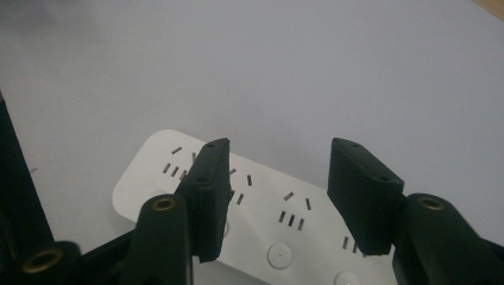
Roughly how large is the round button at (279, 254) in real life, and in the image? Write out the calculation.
True size ≈ 1.4 cm
Opposite edges: (279, 244), (279, 268)
Apparent size = 268 - 244 = 24 px
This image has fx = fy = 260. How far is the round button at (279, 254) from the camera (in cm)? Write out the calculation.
Depth = focal length × true size / apparent size = 260 × 1.4 / 24 = 15.2 cm
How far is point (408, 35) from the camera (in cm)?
29.7
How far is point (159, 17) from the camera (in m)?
0.293
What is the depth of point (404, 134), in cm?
23.5
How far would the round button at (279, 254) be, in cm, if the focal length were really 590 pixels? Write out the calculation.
Depth = focal length × true size / apparent size = 590 × 1.4 / 24 = 34.4 cm
